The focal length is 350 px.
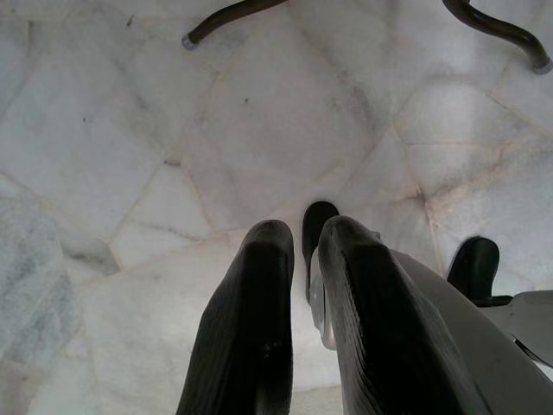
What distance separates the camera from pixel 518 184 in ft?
2.077

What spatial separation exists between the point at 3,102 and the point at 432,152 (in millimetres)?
853

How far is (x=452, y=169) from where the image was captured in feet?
2.101

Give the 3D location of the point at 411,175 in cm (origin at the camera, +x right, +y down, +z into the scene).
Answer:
(24.7, -5.5, 64.5)

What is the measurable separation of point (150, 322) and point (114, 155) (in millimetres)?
339

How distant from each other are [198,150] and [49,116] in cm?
31.6

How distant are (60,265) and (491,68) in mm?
912

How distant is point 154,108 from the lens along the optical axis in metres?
0.679

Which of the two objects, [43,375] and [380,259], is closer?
[380,259]

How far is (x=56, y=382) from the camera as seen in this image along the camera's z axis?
0.698 meters

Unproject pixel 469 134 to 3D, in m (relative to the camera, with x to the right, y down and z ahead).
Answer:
(0.353, -0.132, 0.639)

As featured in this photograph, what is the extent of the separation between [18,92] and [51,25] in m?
0.149

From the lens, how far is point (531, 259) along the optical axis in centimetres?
63.1

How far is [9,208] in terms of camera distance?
2.298 ft

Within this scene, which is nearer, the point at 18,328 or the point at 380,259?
the point at 380,259

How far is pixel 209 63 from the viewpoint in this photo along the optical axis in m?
0.669

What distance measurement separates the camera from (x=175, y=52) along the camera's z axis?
2.213 ft

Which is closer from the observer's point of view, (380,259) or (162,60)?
(380,259)

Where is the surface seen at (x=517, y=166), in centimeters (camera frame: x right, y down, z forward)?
(43.8, -7.2, 63.3)

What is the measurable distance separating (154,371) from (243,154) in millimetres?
464

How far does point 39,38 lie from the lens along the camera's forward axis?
27.38 inches
